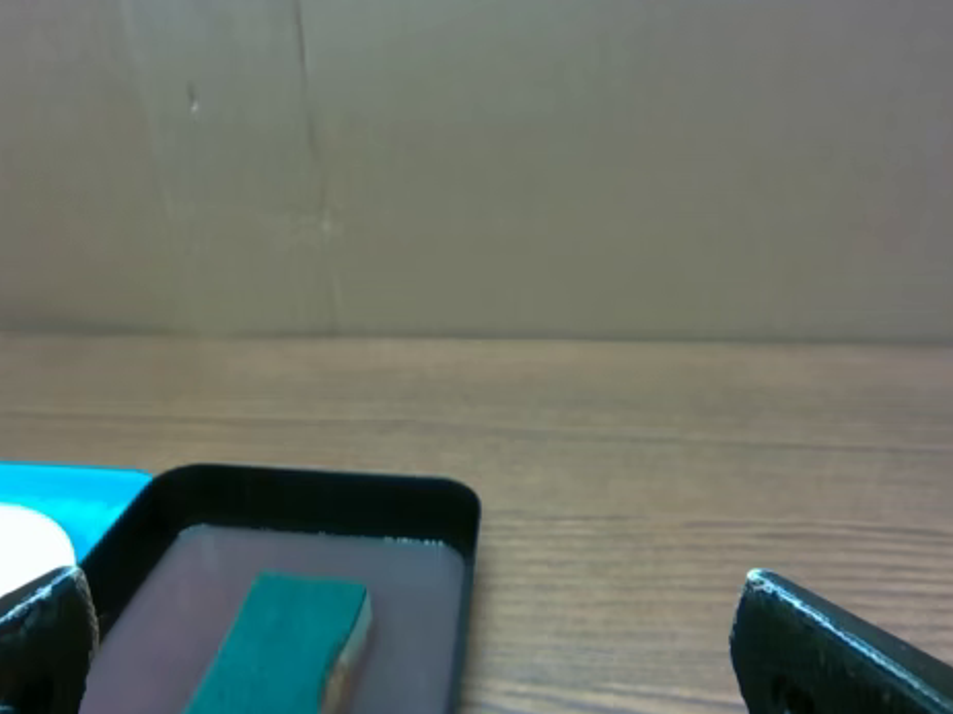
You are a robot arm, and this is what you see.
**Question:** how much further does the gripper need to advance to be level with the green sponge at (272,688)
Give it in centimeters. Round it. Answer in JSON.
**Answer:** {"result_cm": 11}

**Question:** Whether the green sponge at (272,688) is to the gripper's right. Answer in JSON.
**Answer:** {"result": false}

